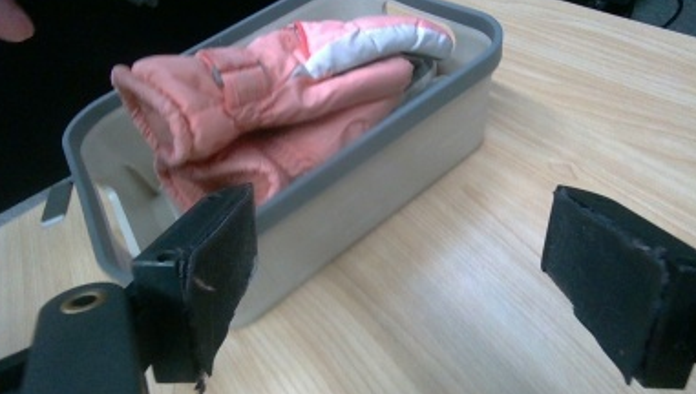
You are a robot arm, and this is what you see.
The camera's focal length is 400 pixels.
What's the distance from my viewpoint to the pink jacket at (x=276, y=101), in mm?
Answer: Around 215 millimeters.
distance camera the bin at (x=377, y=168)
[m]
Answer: That's 0.231 meters.
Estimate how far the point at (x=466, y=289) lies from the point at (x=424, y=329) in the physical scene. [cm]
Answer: It's about 3.5 centimeters.
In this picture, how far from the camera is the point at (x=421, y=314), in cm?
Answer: Depth: 23.3 centimeters.
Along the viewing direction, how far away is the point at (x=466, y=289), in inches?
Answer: About 9.3 inches.
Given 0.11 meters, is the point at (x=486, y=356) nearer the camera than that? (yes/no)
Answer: No.
